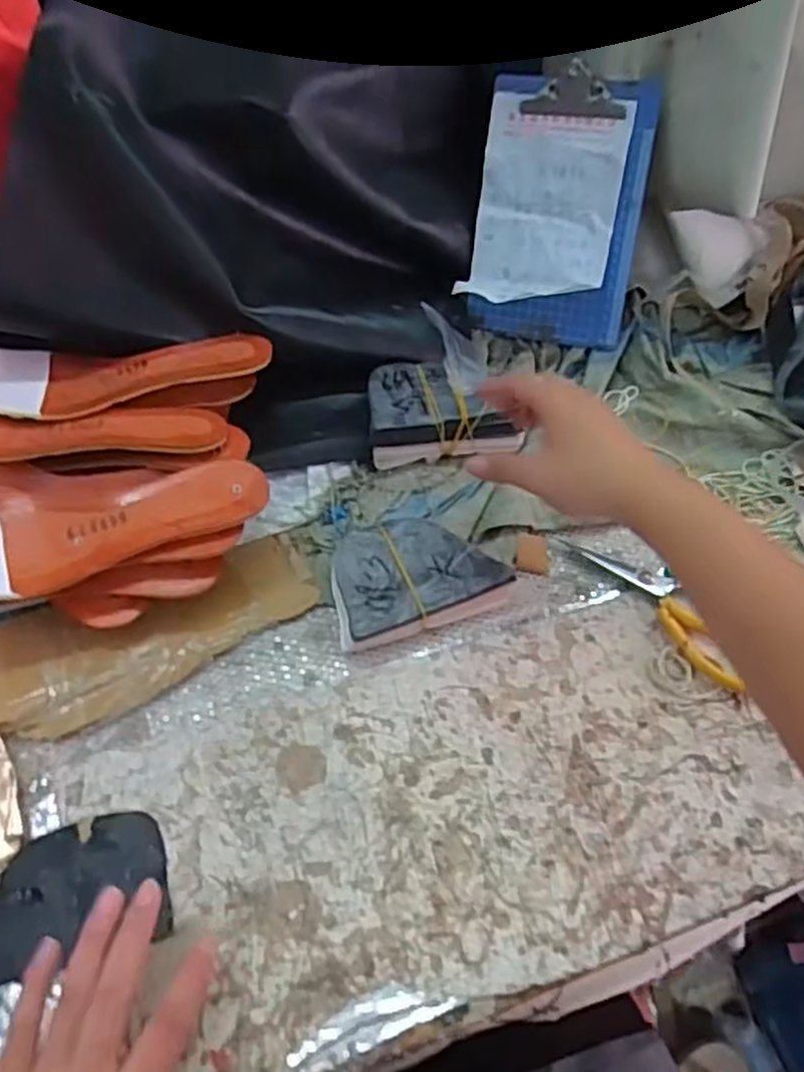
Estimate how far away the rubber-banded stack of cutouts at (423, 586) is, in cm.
56.3
